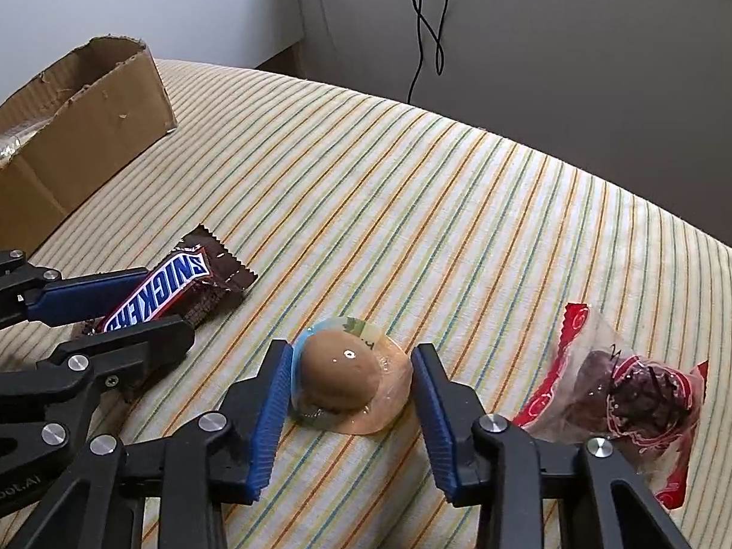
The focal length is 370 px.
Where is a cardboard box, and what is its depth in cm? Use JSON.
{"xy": [106, 97], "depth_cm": 17.1}
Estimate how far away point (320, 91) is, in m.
0.231
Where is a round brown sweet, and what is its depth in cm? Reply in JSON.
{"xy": [340, 374], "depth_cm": 11.4}
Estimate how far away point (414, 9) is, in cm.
44.1
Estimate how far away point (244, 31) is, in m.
0.485
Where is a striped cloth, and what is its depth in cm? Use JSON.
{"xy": [430, 227], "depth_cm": 16.0}
